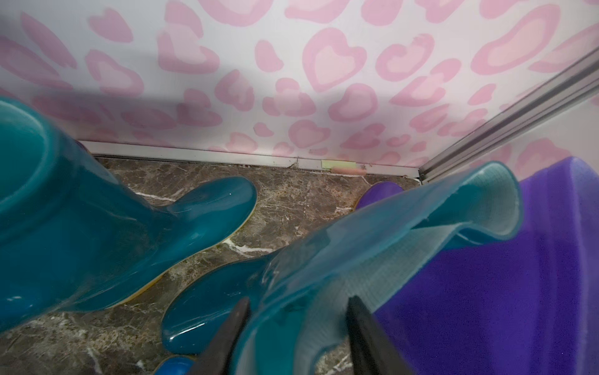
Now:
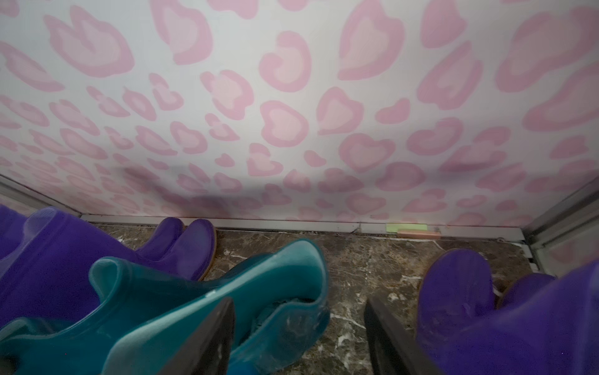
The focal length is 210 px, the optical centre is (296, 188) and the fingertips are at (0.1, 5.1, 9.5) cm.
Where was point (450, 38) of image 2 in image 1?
out of view
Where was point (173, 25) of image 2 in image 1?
out of view
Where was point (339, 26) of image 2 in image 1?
out of view
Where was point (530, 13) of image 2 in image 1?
out of view
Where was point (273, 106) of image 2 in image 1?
out of view
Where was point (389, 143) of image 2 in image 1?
[361, 55]
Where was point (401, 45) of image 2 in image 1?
out of view
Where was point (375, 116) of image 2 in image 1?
[361, 9]
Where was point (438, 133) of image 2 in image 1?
[409, 53]
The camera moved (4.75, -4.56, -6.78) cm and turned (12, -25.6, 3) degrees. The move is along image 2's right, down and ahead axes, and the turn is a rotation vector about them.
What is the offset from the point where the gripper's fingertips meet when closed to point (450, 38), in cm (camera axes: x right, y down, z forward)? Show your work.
Same point in image 1: out of view, so can't triangulate
Estimated depth ~ 18.0 cm
Right of the camera ~ 13.2 cm
Down from the camera ~ -12.0 cm
From the fingertips = (right, down, depth) - fingertips = (13.2, -12.0, 18.0) - (0.1, 5.1, 9.5) = (13.1, -17.1, 8.5) cm
Between the fingers? no
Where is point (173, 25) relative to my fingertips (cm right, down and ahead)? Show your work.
Same point in image 1: out of view, so can't triangulate
Estimated depth ~ 20.7 cm
Right of the camera ~ -12.2 cm
Down from the camera ~ -15.0 cm
From the fingertips = (right, down, depth) - fingertips = (-12.2, -15.0, 20.7) - (0.1, 5.1, 9.5) = (-12.3, -20.1, 11.2) cm
Between the fingers? no
